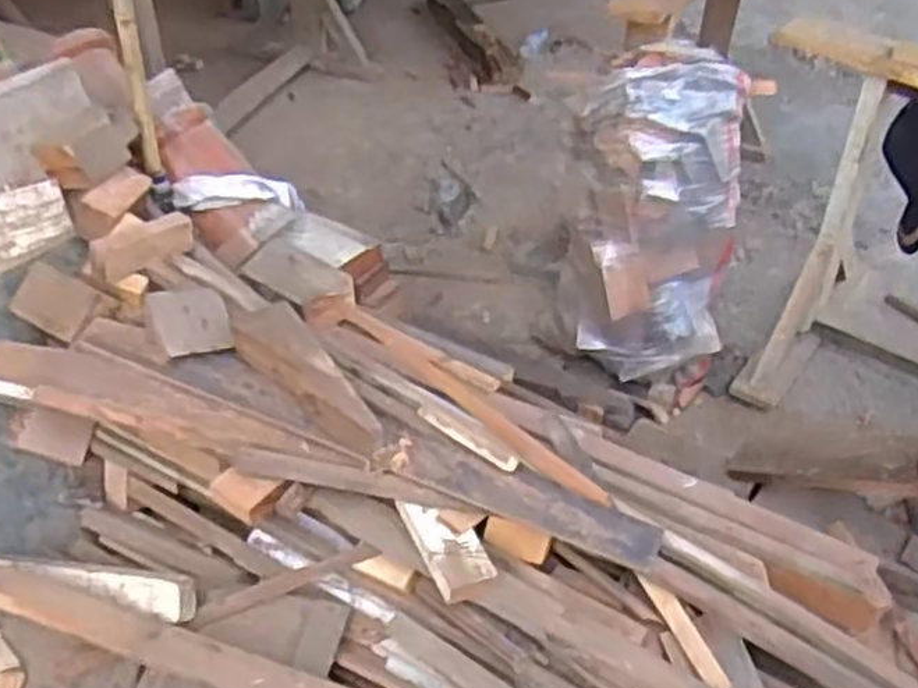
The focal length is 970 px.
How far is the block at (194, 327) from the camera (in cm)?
146.4
